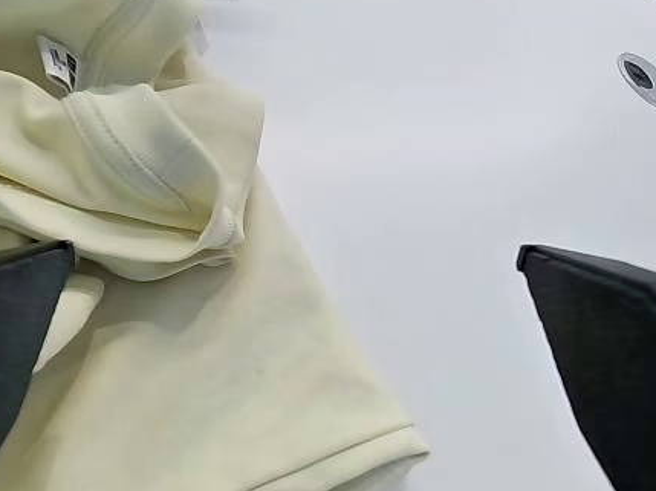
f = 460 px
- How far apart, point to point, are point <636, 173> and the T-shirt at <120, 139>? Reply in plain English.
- The distance separating point <636, 173> and the T-shirt at <120, 139> is roughly 31.6 cm.
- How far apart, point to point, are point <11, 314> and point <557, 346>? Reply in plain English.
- The distance separating point <11, 314> and point <557, 346> is roughly 9.5 cm.
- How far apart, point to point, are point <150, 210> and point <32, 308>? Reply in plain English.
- The distance separating point <150, 210> and point <32, 308> is roughly 5.6 cm.
